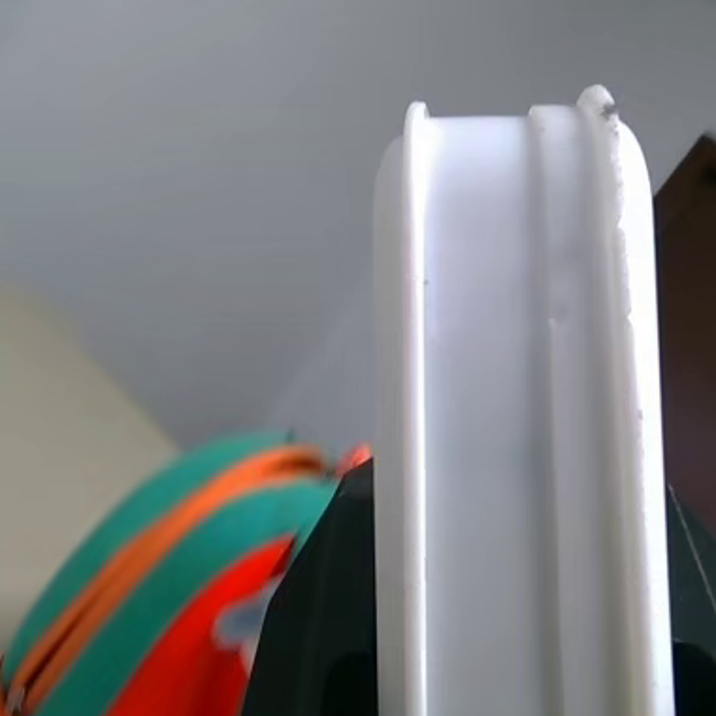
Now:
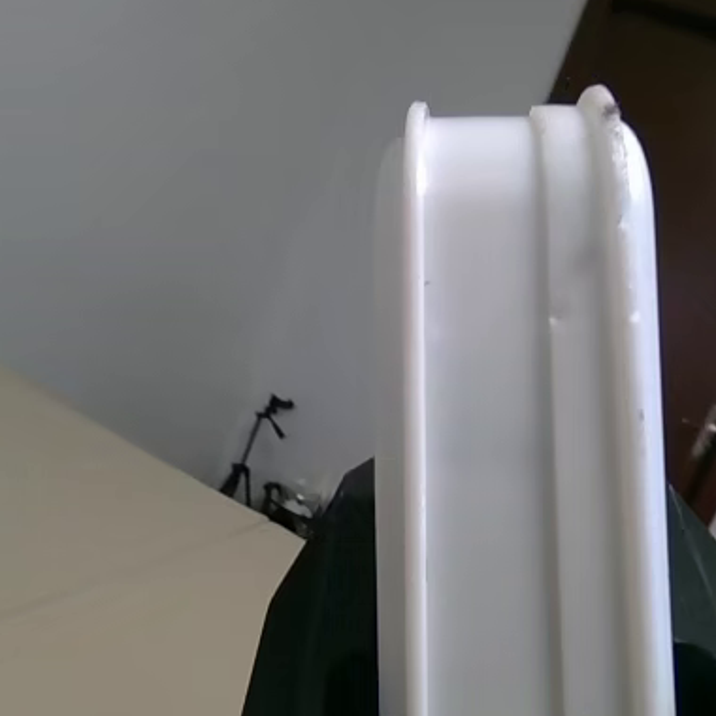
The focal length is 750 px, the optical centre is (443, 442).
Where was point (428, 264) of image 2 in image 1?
moved
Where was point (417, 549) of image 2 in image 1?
moved
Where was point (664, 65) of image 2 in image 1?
out of view
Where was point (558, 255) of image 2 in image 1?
moved
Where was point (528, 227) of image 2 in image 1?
moved
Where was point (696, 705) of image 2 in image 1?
on the gripper
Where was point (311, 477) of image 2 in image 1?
hidden
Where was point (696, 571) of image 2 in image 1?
on the gripper
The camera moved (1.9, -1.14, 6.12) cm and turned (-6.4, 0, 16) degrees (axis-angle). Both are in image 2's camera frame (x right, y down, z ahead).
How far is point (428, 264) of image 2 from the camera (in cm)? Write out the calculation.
Match in image 1: it moved, so can't triangulate
Estimated depth ≈ 7.8 cm
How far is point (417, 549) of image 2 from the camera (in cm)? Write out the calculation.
Match in image 1: it moved, so can't triangulate
Estimated depth ≈ 7.4 cm
